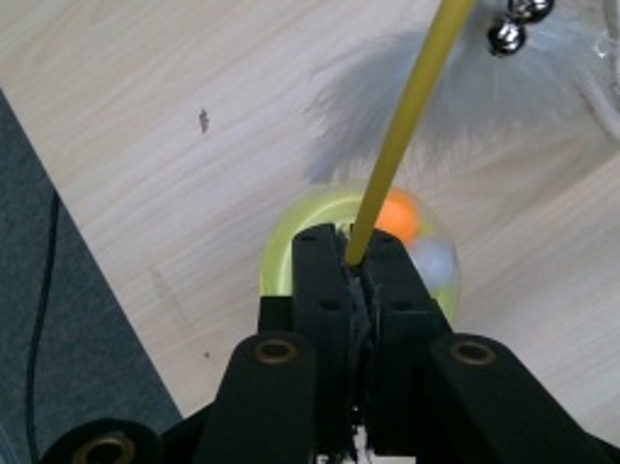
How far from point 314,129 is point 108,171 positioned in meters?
0.14

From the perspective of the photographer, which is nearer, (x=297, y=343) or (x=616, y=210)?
(x=297, y=343)

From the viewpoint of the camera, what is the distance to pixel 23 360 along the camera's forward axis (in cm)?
103.1

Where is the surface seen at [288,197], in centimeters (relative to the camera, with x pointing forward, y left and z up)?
(33.8, 1.4, 2.2)

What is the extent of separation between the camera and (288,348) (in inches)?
2.99

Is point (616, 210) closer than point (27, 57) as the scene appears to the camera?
Yes

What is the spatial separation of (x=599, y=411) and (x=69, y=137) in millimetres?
379

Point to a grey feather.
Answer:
(460, 86)

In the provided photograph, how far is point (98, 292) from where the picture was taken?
40.05 inches

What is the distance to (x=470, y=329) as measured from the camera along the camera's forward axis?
0.32 metres

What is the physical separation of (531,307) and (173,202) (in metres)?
0.23

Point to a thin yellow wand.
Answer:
(414,98)

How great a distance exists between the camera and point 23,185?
1058 mm

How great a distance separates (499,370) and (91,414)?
42.93 inches

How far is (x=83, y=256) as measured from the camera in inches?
40.44

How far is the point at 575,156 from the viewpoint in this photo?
31.8cm

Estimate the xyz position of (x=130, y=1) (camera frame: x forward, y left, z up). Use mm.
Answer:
(364, 125, 160)

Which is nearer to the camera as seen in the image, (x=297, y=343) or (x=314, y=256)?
(x=297, y=343)

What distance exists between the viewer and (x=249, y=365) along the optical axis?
0.07 metres
